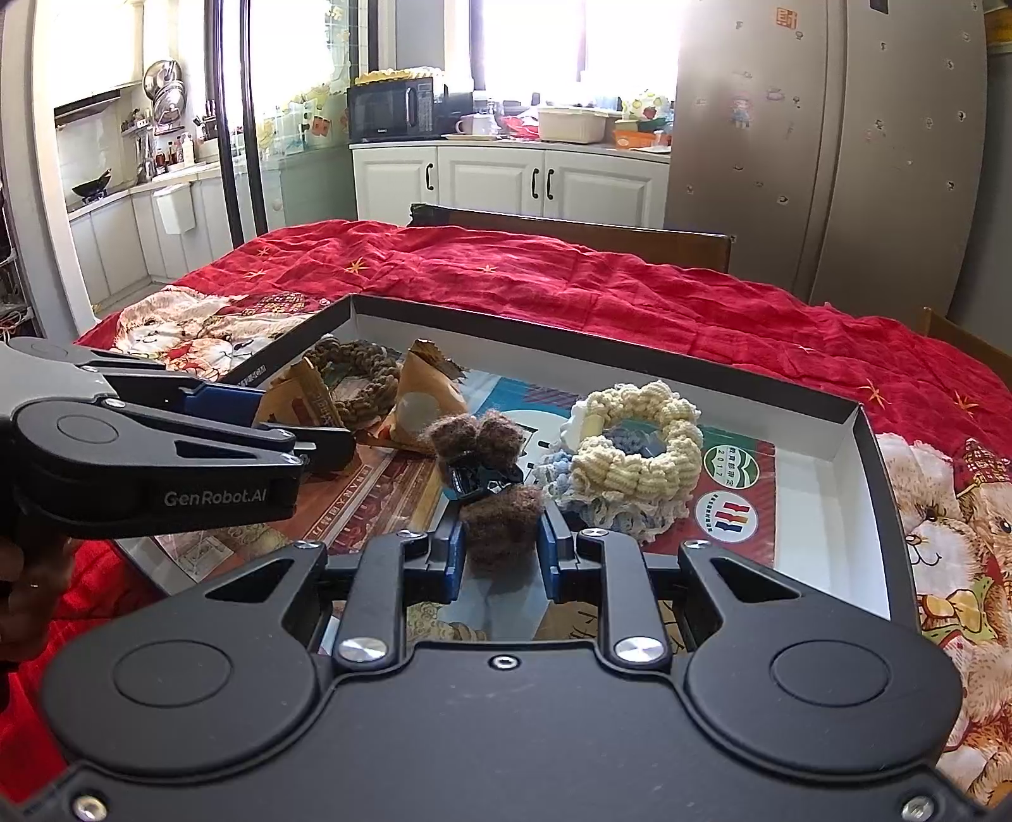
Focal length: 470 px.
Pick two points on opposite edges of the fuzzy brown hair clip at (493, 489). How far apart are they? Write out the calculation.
Physical size ~ 4.6 cm
Endpoints: (467, 414), (518, 559)
Apparent size = sqrt((518 - 467)**2 + (559 - 414)**2) = 154 px
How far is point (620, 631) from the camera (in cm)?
6.1
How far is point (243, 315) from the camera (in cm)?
37.1
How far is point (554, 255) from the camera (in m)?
0.439
